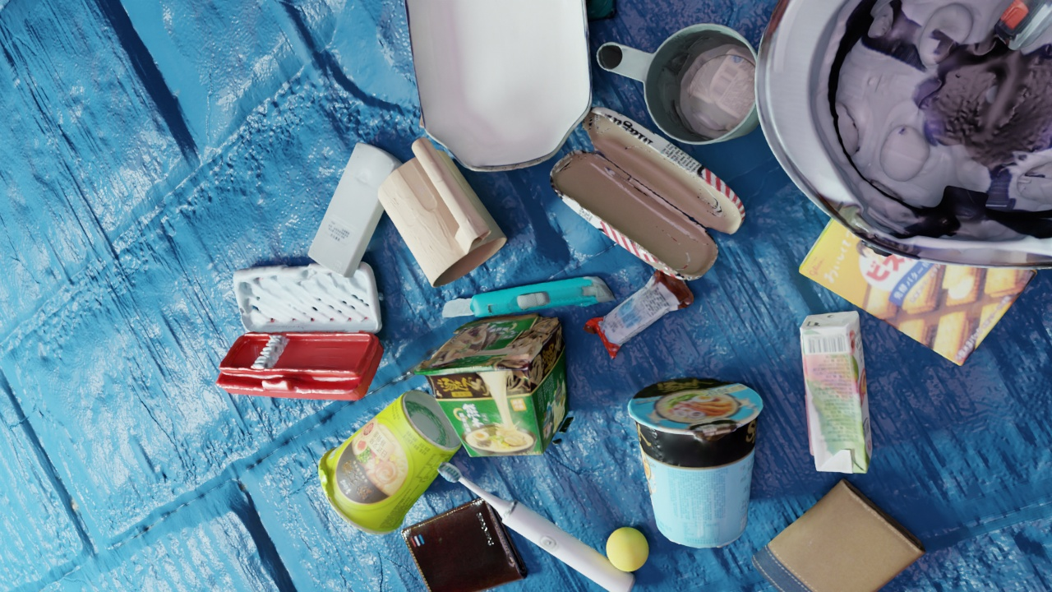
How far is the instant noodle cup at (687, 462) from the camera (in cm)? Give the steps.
Edge pixels: (696, 377), (696, 548)
Actual size: about 14.7 cm
Apparent size = 548 - 377 = 171 px
Focal length: about 750 px
Distance = focal length * actual size / apparent size = 750 * 14.7 / 171 = 64.5 cm
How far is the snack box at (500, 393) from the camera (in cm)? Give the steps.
Edge pixels: (416, 372), (566, 372)
Actual size: about 14.2 cm
Apparent size = 566 - 416 = 150 px
Distance = focal length * actual size / apparent size = 750 * 14.2 / 150 = 71.0 cm
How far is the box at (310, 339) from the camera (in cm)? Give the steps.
Edge pixels: (221, 361), (380, 361)
Actual size: about 17.5 cm
Apparent size = 380 - 221 = 159 px
Distance = focal length * actual size / apparent size = 750 * 17.5 / 159 = 82.5 cm
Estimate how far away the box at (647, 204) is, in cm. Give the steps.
Edge pixels: (583, 122), (740, 226)
Actual size: about 15.8 cm
Apparent size = sqrt((740 - 583)^2 + (226 - 122)^2) = 188 px
Distance = focal length * actual size / apparent size = 750 * 15.8 / 188 = 63.0 cm
